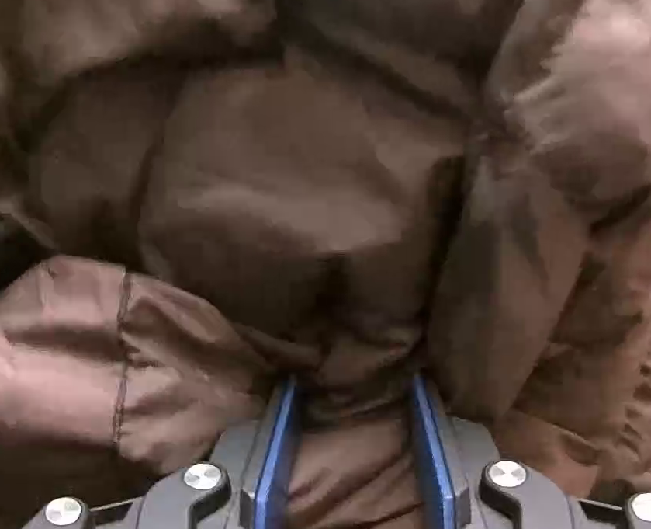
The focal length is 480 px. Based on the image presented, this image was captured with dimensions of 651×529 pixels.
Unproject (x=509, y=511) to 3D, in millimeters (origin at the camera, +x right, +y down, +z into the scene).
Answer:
(29, 40, 65)

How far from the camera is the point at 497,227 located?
0.086m

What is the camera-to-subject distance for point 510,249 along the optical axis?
0.086 m

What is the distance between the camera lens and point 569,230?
8.5 cm

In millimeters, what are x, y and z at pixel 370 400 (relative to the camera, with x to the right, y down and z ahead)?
(10, 31, 107)

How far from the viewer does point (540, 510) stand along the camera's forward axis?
0.062 metres

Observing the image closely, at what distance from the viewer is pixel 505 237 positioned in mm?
86

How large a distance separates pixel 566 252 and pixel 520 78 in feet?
0.118

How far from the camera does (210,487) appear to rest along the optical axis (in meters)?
0.070

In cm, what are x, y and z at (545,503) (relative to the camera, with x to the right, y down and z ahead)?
(3.4, 3.8, 6.3)

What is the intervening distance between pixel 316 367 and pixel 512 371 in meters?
0.042

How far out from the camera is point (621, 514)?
0.192 feet

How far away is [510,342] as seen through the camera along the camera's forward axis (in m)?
0.089

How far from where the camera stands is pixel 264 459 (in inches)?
3.18
